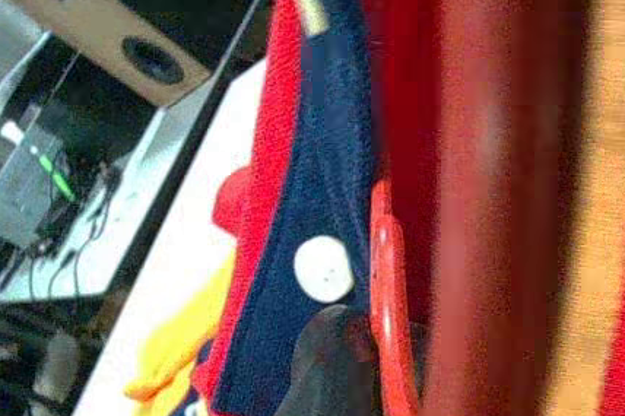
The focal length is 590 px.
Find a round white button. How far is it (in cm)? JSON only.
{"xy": [326, 269], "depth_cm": 11.1}
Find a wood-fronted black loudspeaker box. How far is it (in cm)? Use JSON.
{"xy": [104, 6], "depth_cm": 92.5}
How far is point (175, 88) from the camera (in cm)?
102.6
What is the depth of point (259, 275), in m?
0.114
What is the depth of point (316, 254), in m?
0.110
